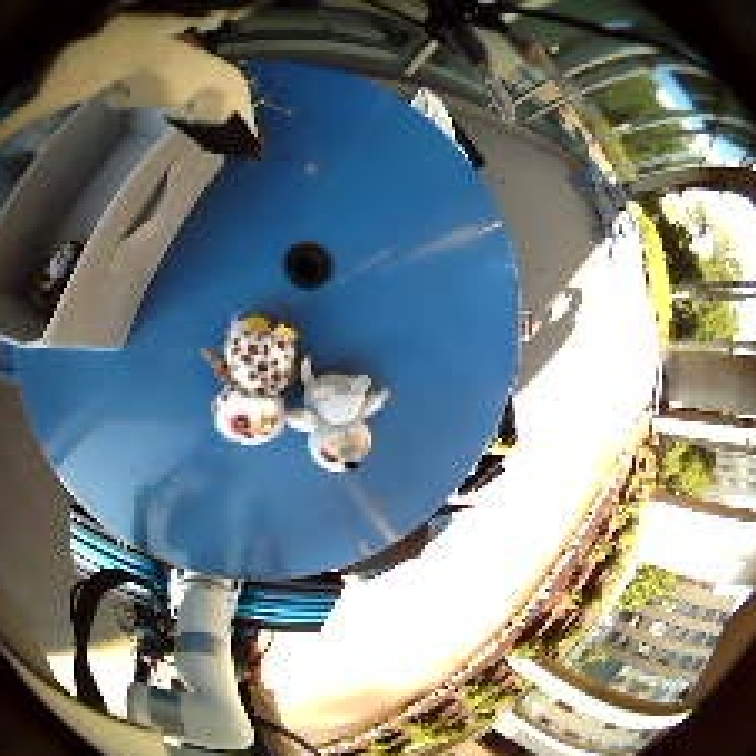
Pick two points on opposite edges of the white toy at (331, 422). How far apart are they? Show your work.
Physical size ≈ 12.1 cm
Edges: (320, 463), (345, 377)
Apparent size = √((345 − 320)² + (463 − 377)²) = 90 px
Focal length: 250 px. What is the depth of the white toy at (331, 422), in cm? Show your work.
Depth = focal length × physical size / apparent size = 250 × 12.1 / 90 = 33.6 cm
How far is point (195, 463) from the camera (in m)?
0.298
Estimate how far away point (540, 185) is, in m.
2.152
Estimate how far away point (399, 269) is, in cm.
42.2
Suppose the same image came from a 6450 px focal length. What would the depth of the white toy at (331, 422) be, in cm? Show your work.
Depth = focal length × physical size / apparent size = 6450 × 12.1 / 90 = 867.2 cm
